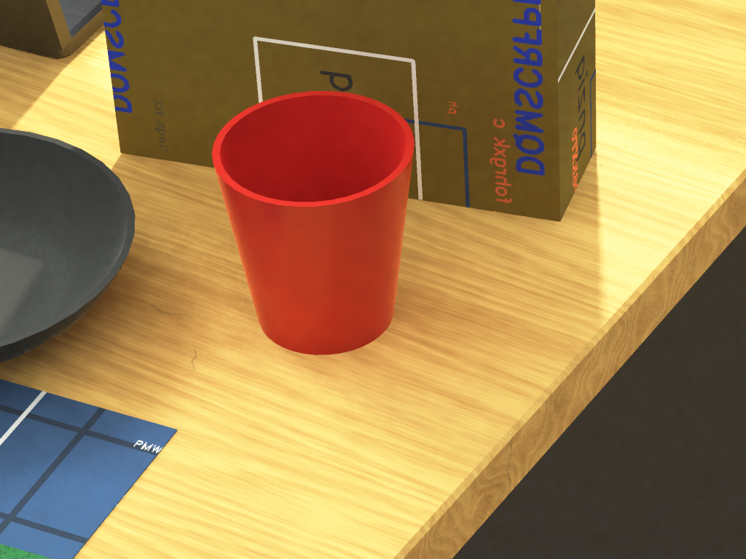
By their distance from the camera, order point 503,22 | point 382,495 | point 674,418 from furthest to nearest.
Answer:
1. point 674,418
2. point 503,22
3. point 382,495

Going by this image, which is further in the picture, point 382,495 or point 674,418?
point 674,418

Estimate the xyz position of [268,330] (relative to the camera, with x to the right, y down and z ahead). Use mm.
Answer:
(-41, 20, 1151)

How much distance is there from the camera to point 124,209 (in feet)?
3.84

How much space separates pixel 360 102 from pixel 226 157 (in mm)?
58

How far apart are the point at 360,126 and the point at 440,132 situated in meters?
0.06

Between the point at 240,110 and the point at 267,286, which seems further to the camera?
the point at 240,110

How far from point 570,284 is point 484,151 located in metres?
0.07

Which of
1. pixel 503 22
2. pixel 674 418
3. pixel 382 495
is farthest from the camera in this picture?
pixel 674 418

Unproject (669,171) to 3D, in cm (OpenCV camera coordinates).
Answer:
(12.3, -4.5, 123.0)

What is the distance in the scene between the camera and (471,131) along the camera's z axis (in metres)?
1.19

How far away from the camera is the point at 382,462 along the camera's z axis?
3.585 ft

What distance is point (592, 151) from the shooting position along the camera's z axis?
1.24m

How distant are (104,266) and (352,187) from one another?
0.10m

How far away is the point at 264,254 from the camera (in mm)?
1114

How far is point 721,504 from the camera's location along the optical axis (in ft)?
5.83

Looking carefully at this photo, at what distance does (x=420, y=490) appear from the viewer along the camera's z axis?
3.540 ft

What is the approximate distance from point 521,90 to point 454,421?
145mm

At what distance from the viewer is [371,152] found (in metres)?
1.15

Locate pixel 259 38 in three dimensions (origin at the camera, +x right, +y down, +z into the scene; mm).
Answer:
(-46, -98, 1199)

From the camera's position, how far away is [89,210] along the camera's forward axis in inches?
47.08

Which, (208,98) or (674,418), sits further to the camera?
(674,418)

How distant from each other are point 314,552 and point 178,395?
106 millimetres
